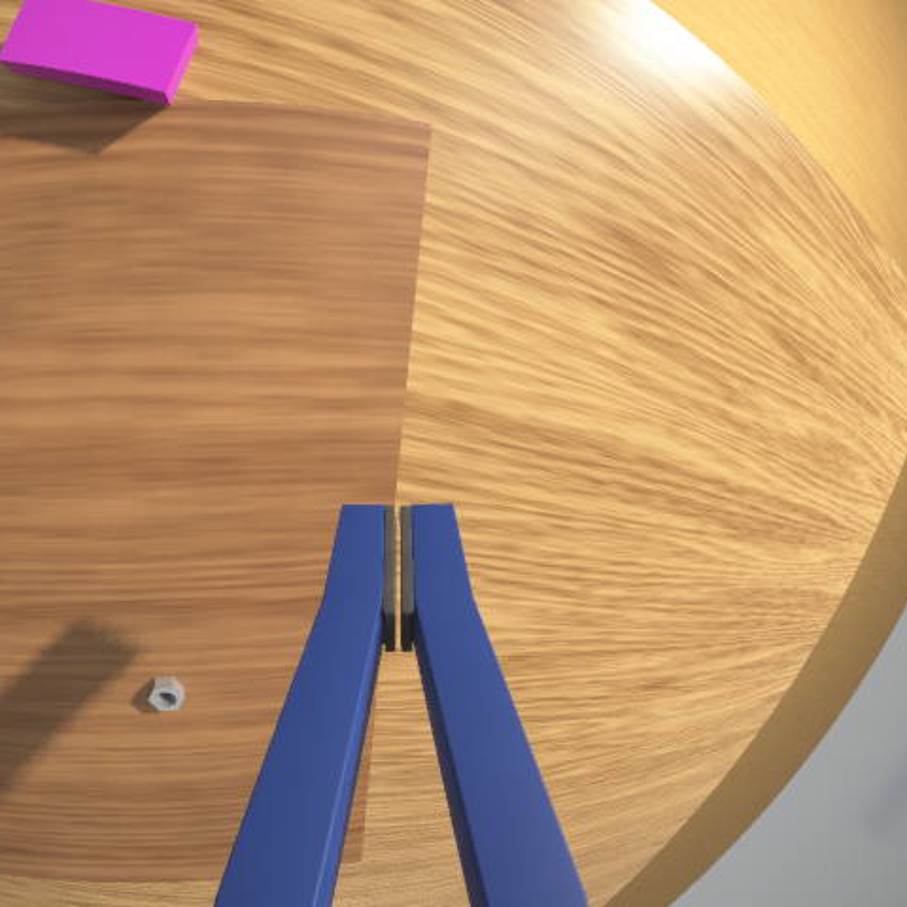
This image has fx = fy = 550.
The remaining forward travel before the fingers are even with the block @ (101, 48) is 6.0 centimeters.
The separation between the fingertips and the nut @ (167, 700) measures 13.9 centimeters.
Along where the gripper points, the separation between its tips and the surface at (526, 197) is 10.1 centimeters.
